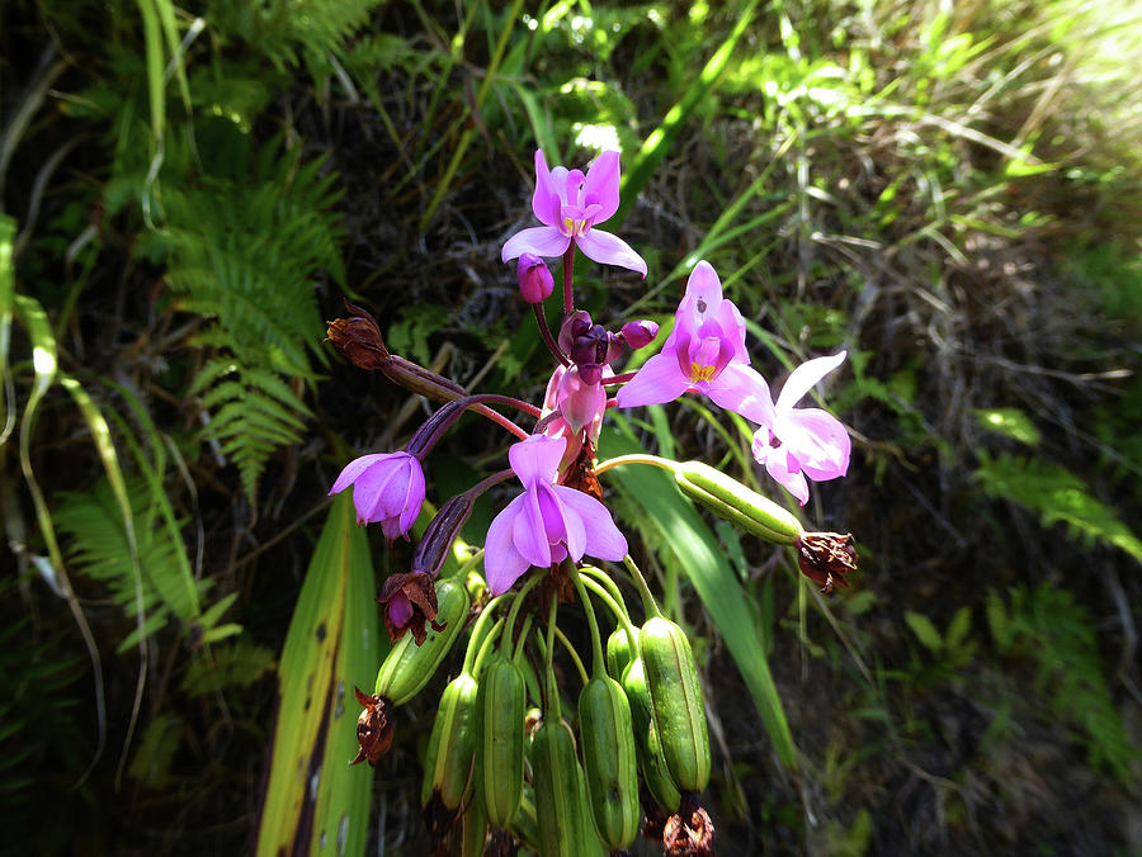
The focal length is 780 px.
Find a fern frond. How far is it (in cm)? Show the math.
Position in the image: (116, 555)
Endpoints: (72, 492), (184, 620)
Size in the image = √((184 − 72)² + (620 − 492)²) = 170 px
Real size ≈ 5.9 cm
Distance = focal length × real size ÷ size in the image = 780 × 5.9 ÷ 170 = 27.1 cm
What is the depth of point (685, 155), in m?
0.378
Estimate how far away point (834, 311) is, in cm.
37.7
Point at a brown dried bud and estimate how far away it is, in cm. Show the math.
Position in the image: (381, 358)
Endpoints: (331, 321), (456, 398)
Size in the image = √((456 − 331)² + (398 − 321)²) = 147 px
Real size ≈ 3.1 cm
Distance = focal length × real size ÷ size in the image = 780 × 3.1 ÷ 147 = 16.4 cm
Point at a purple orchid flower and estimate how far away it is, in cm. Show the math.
Position in the image: (546, 520)
Endpoints: (505, 591), (565, 441)
Size in the image = √((565 − 505)² + (591 − 441)²) = 162 px
Real size ≈ 3.1 cm
Distance = focal length × real size ÷ size in the image = 780 × 3.1 ÷ 162 = 14.9 cm
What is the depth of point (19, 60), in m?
0.315
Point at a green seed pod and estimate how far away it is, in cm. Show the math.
Position in the image: (675, 702)
Endpoints: (657, 616), (694, 790)
Size in the image = √((694 − 657)² + (790 − 616)²) = 178 px
Real size ≈ 3.7 cm
Distance = focal length × real size ÷ size in the image = 780 × 3.7 ÷ 178 = 16.2 cm
